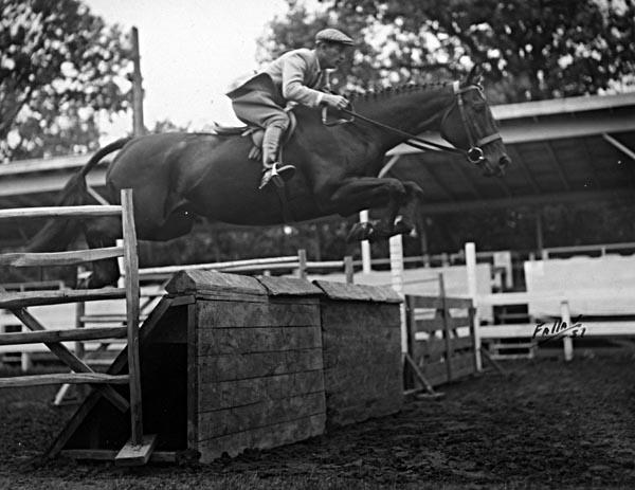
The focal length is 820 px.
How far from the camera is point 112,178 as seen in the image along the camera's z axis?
5.61 meters

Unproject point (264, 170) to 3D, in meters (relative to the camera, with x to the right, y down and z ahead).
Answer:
(-0.33, -0.46, 5.10)

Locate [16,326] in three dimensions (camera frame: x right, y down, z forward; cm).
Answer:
(-521, 141, 1416)

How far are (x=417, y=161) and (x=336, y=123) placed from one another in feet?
21.2

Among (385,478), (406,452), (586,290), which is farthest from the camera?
(586,290)

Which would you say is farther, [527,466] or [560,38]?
[560,38]

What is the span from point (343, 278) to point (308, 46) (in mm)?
7830

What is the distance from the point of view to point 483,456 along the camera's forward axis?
4223 mm

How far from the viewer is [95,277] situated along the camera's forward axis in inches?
227

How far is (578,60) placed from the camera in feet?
63.5

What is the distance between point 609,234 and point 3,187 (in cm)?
1280

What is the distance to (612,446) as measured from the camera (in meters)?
4.52

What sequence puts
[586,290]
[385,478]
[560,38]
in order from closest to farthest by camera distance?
[385,478] < [586,290] < [560,38]

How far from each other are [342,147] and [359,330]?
1.48m

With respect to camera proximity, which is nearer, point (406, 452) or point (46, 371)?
point (406, 452)

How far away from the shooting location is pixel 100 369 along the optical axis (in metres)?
8.85

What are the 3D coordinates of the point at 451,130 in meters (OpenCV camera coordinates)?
(0.90, -0.76, 5.47)

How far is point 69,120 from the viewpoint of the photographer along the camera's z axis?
2669cm

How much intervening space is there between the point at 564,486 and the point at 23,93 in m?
21.1

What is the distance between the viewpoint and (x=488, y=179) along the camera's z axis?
12.5 m

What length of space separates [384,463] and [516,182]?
925 centimetres

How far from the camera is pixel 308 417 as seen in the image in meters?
5.16
